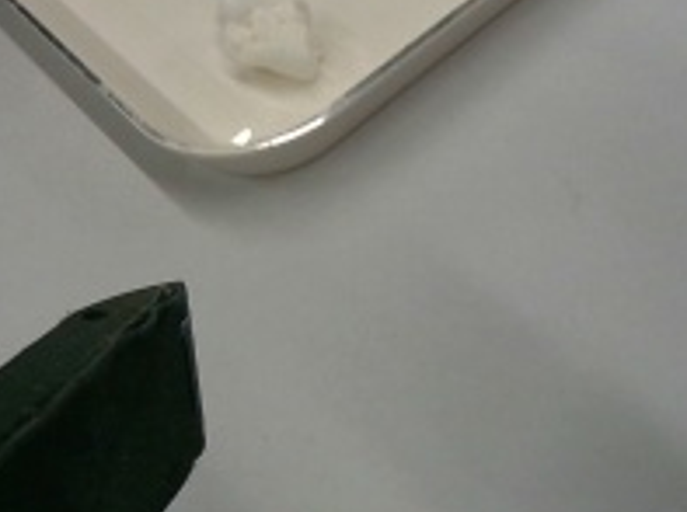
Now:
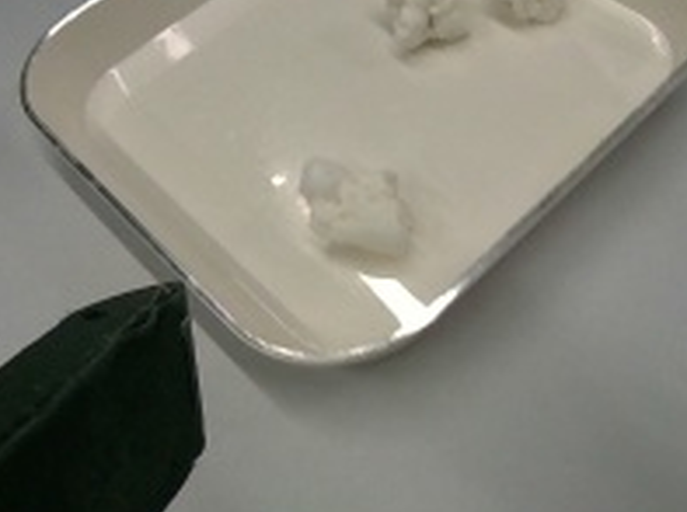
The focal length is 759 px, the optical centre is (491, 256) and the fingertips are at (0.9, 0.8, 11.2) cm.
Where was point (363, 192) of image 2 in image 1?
[273, 17]
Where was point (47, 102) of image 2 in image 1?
out of view
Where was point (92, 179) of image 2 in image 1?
[12, 0]
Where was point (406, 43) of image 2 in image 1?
out of view
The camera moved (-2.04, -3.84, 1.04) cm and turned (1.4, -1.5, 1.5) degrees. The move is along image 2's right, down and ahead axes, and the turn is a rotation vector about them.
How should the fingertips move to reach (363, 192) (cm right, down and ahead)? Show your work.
Match in image 1: (273, 17)
Lens distortion: small
With the camera's turn undone = (273, 17) rotated by (-1.4, 1.5, -1.5) degrees = (290, 44)
Disparity in y = 44 - 192 = -148 px
Pixels from centre = 44 - 256 = -212 px
Depth = (focal length · move down - pixels from centre · move ahead) / disparity = (759 · (-3.84) - (-212) · 1.04) / (-148) = (-2914.56 - (-220.48)) / (-148) = -2694.08 / (-148) = 18.2 cm
Right of the camera = (x - centre x) · depth / focal length = (363 - 491) · 18.2 / 759 = -3.1 cm
Down from the camera = (y - centre y) · depth / focal length = (192 - 256) · 18.2 / 759 = -1.5 cm
Offset = (right, down, depth) - fingertips = (-3.1, -1.5, 18.2) - (0.9, 0.8, 11.2) = (-4.0, -2.3, 7.0) cm
Is that point where the fingertips would close? no
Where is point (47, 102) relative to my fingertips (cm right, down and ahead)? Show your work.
Match in image 1: out of view, so can't triangulate
Depth by eye ≈ 20.7 cm
Right of the camera = (x - centre x) · depth / focal length = (47 - 491) · 20.7 / 759 = -12.1 cm
Down from the camera = (y - centre y) · depth / focal length = (102 - 256) · 20.7 / 759 = -4.2 cm
Offset = (right, down, depth) - fingertips = (-12.1, -4.2, 20.7) - (0.9, 0.8, 11.2) = (-13.0, -5.0, 9.5) cm
Is that point where the fingertips would close? no
